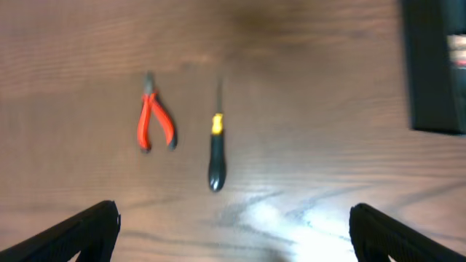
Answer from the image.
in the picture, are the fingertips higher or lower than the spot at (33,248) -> higher
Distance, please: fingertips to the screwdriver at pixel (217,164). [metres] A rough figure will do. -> 0.22 m
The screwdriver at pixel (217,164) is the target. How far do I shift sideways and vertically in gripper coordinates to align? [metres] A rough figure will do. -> 0.02 m to the left and 0.10 m down
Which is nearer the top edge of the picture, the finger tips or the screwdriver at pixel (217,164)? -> the screwdriver at pixel (217,164)
